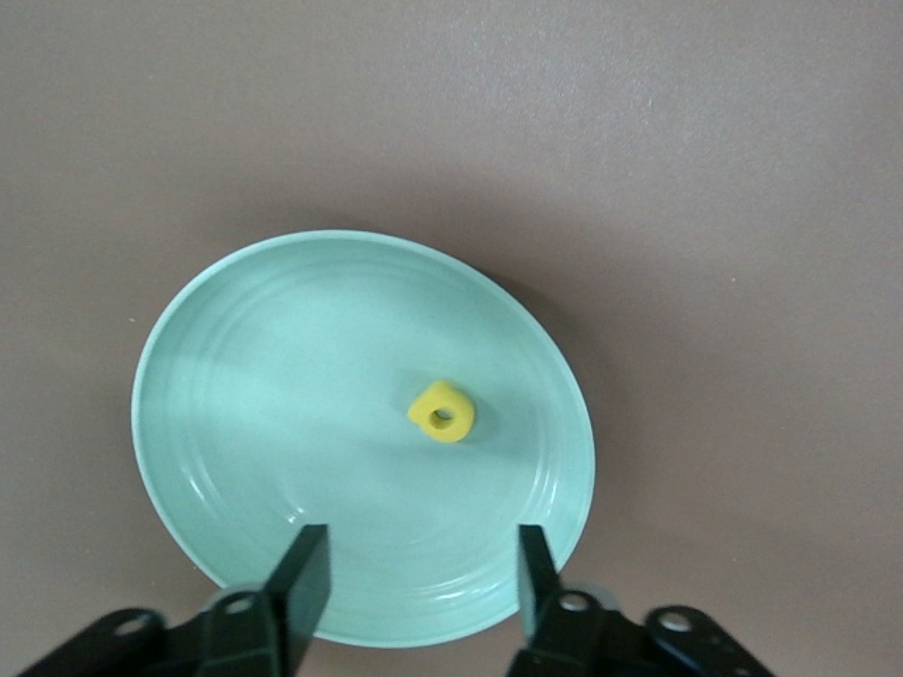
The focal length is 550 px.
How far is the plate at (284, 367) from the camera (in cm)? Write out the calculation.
Physical size ≈ 19.6 cm
Opposite edges: (154, 326), (574, 545)
Size in the image = sqrt((574 - 154)^2 + (545 - 326)^2) = 474 px
Distance = focal length * physical size / size in the image = 550 * 19.6 / 474 = 22.7 cm
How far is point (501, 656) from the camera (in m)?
0.291
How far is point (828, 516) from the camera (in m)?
0.244
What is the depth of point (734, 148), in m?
0.200
